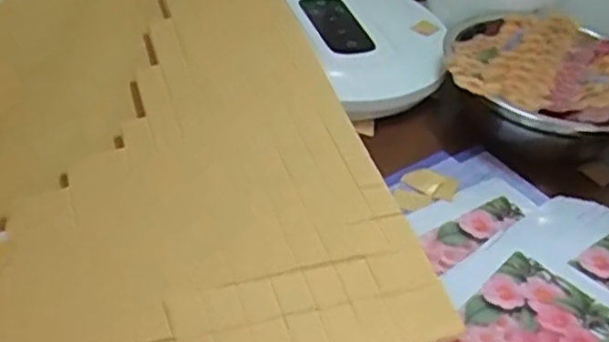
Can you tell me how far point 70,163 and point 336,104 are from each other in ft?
0.48

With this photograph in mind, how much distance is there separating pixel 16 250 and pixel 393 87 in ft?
0.76

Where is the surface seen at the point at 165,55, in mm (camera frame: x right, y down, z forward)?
(-82, -69, 409)

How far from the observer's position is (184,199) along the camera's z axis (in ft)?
1.07

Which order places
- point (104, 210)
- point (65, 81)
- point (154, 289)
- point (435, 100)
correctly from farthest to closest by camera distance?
1. point (435, 100)
2. point (65, 81)
3. point (104, 210)
4. point (154, 289)

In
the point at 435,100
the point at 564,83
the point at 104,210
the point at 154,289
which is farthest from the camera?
the point at 435,100

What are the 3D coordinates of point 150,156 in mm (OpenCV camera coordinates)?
(-79, -7, 355)

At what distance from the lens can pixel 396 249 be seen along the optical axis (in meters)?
0.32

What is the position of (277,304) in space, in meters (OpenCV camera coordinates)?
(-0.011, 0.056, 0.291)

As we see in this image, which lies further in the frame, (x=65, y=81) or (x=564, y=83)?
(x=564, y=83)

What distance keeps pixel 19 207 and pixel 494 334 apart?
0.23 meters

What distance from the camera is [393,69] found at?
0.43 meters

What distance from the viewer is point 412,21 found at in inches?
19.09

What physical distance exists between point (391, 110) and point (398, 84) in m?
0.02

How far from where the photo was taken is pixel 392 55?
0.44m

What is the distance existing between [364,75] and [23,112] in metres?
0.20

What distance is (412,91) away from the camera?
425mm

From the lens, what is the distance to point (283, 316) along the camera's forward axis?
288 millimetres

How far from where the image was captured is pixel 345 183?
0.35 metres

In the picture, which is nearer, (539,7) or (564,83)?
(564,83)

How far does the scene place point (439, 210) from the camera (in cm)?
36.7

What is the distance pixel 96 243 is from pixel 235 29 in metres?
0.18

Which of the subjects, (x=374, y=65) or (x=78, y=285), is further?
(x=374, y=65)
